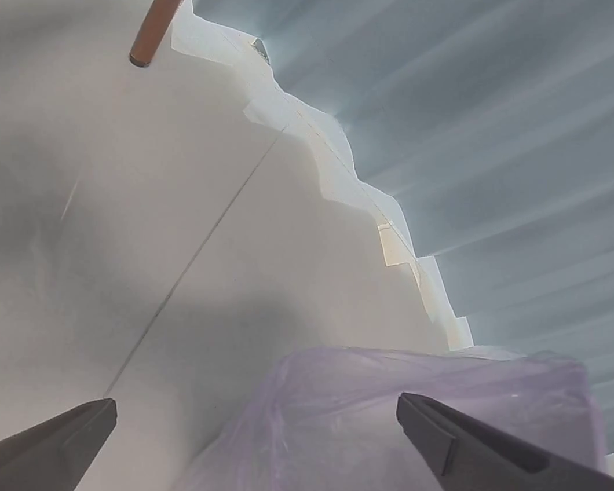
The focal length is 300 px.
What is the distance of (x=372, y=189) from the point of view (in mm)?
615

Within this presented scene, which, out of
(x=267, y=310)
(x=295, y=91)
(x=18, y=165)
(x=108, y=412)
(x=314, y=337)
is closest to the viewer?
(x=108, y=412)

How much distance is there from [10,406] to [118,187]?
7.59 inches

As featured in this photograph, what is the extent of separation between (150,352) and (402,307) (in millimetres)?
481

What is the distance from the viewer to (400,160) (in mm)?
488

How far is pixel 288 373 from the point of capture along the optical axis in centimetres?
30.2

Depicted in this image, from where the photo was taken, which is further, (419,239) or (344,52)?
(419,239)

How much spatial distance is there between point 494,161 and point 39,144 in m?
0.67

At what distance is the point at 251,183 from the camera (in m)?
0.36

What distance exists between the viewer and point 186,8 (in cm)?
38.5

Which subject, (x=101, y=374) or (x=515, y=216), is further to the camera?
(x=515, y=216)

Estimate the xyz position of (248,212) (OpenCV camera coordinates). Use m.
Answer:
(-0.067, -0.039, 0.342)

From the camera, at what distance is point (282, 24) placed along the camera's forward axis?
0.43 m

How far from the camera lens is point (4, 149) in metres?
0.16

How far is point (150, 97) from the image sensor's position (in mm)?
286

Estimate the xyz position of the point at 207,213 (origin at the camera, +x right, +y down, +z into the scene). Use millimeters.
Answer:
(-101, -34, 296)

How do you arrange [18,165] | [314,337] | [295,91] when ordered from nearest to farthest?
[18,165]
[314,337]
[295,91]

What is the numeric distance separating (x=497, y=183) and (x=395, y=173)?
7.98 inches

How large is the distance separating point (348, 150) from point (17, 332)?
0.55 metres

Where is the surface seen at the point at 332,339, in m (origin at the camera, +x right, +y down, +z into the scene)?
(0.034, 0.119, 0.378)

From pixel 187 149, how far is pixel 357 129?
33.7 centimetres

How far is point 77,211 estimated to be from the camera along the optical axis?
0.19 meters

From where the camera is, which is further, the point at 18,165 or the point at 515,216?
the point at 515,216
